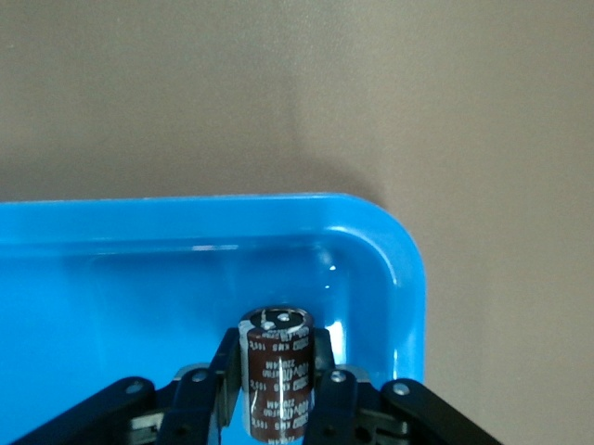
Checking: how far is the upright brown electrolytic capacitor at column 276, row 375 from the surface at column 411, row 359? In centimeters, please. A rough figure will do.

About 5 centimeters, straight-line.

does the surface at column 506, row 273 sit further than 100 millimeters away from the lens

Yes

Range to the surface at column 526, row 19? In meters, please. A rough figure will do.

It's roughly 0.15 meters from the lens.

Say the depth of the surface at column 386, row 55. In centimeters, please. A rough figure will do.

I'd say 15 centimeters.

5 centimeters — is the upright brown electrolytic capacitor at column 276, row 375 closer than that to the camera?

No

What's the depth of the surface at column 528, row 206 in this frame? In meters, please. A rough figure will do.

Depth: 0.16 meters.

